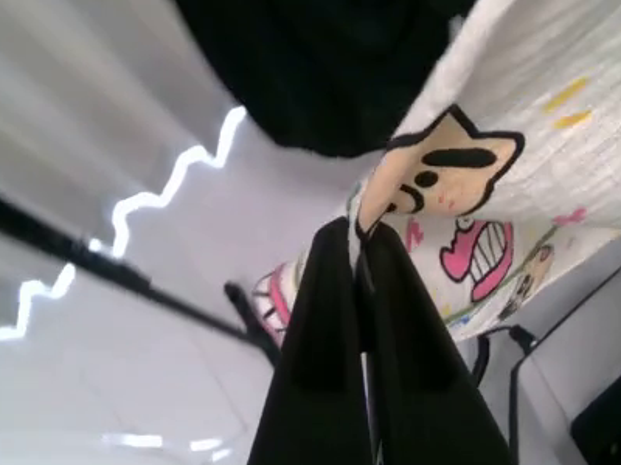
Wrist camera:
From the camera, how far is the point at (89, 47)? Roughly 110cm
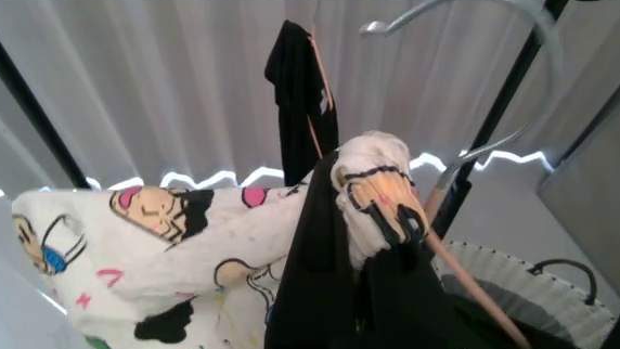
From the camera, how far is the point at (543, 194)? Roughly 165cm
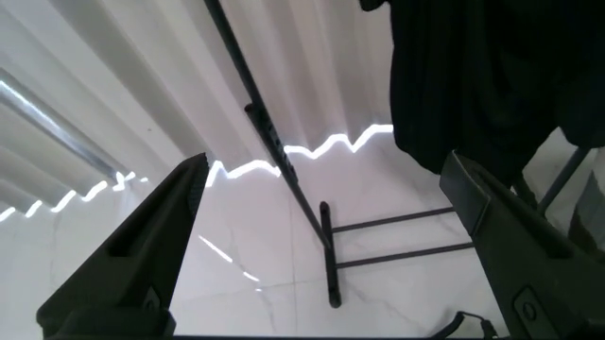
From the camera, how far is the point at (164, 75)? Roughly 109cm
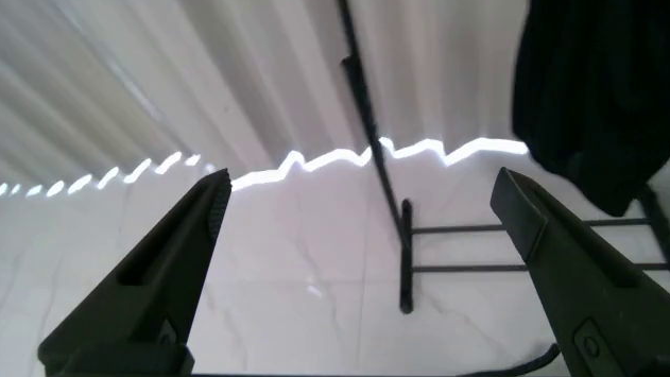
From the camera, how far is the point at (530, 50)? Roughly 65cm
